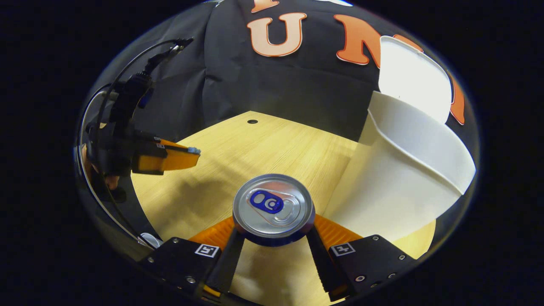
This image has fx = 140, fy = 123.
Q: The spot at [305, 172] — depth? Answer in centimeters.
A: It's about 34.9 cm away.
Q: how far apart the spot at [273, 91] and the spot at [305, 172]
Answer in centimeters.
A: Somewhere around 44.3 cm.
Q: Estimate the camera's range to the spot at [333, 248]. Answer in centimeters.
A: 6.3 cm.
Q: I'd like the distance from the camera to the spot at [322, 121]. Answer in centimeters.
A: Maybe 52.4 cm.
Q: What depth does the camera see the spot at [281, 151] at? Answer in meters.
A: The camera is 0.415 m from the spot at [281, 151].
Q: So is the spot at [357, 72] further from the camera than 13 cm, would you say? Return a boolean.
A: true
